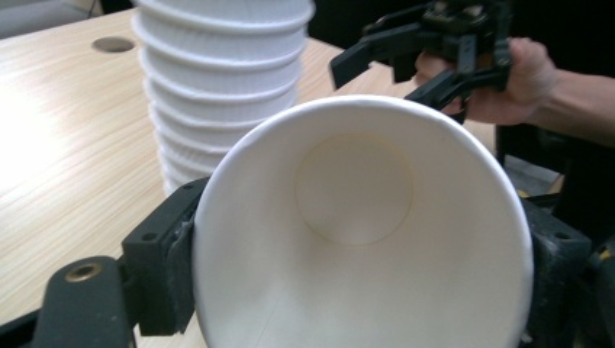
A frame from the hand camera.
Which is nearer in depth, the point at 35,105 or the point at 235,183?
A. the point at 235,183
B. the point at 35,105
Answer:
A
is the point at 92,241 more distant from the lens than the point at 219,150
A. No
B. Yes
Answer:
B
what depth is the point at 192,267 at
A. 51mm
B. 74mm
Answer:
B
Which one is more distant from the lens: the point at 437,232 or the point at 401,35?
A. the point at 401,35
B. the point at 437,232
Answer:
A
